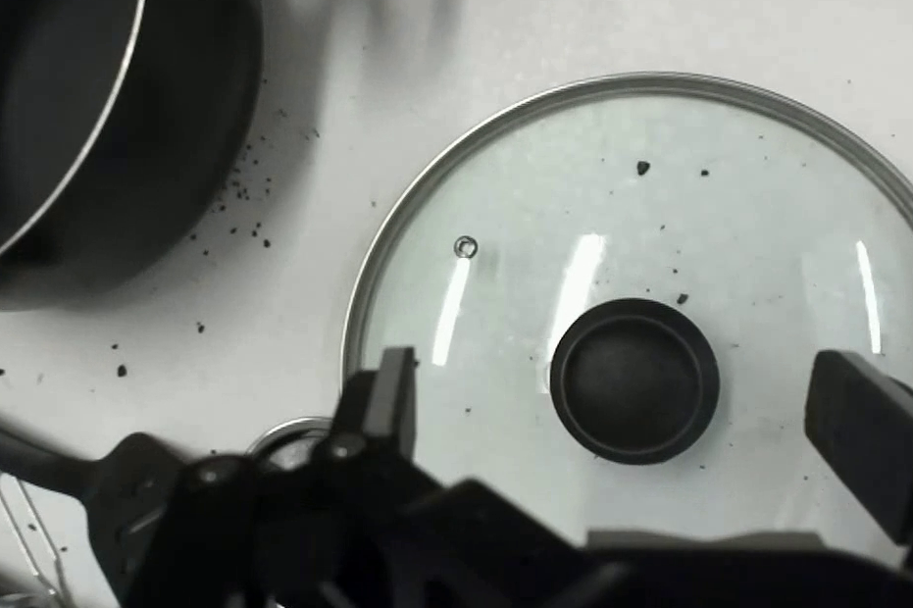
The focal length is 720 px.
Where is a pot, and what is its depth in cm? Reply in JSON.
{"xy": [56, 62], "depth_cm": 38.6}
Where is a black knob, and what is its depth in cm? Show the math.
Pixel: (635, 382)
Edges: (551, 373), (718, 389)
Span in pixels = √((718 - 551)² + (389 - 373)²) = 168 px
Real span ≈ 5.6 cm
Distance = focal length · real span / span in pixels = 720 · 5.6 / 168 = 24.0 cm
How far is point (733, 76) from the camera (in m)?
0.29
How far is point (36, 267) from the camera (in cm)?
26.8
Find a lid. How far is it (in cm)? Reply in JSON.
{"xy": [657, 238], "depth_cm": 29.4}
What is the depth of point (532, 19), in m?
0.32
